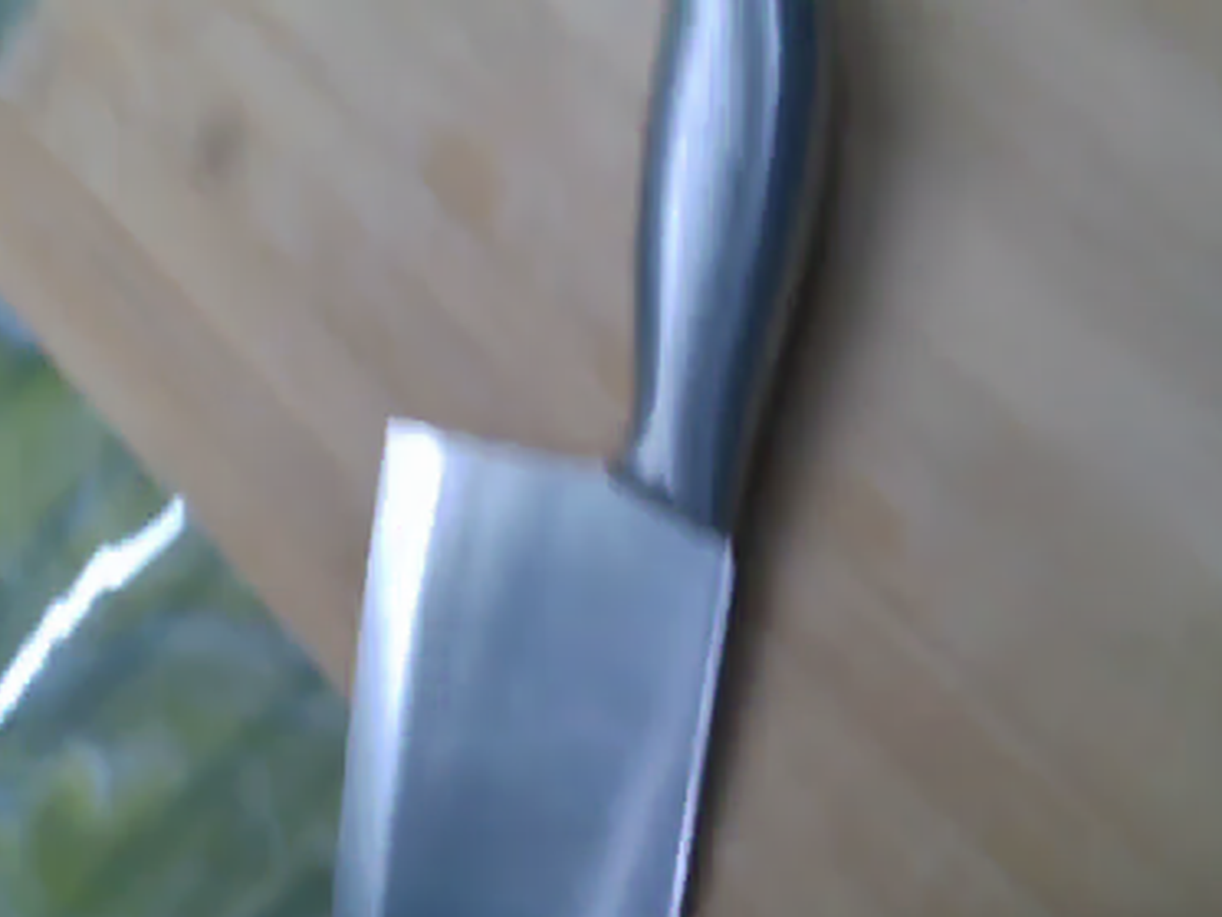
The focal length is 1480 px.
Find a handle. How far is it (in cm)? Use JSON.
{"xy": [734, 136], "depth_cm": 25.2}
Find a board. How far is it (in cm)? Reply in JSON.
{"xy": [1203, 540], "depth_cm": 24.2}
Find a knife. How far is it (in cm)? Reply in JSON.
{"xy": [546, 606], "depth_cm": 29.1}
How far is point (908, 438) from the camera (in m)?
0.263
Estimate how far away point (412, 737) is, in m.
0.306
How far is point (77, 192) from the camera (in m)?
0.349
